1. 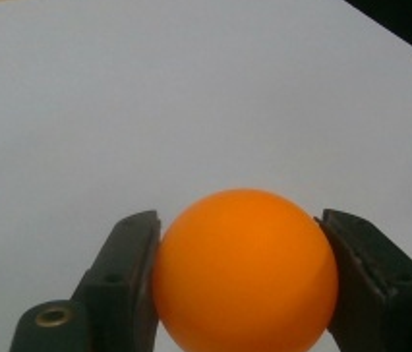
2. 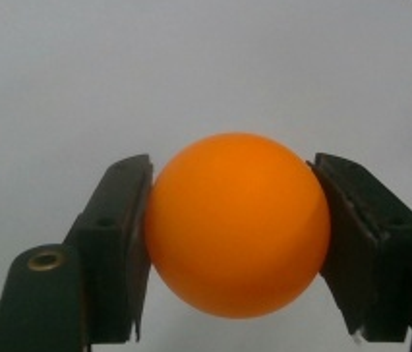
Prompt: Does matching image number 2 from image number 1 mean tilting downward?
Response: yes

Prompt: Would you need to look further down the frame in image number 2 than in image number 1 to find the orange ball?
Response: no

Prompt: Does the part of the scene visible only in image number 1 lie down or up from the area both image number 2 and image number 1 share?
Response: up

